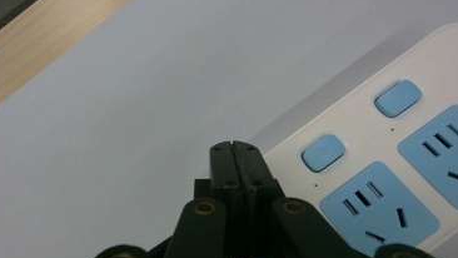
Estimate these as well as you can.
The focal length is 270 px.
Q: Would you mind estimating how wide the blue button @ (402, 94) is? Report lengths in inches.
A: 0.5 inches
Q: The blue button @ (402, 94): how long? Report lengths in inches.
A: 0.8 inches
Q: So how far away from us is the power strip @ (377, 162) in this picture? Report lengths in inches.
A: 4.7 inches
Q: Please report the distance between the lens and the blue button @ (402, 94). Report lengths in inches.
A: 4.8 inches
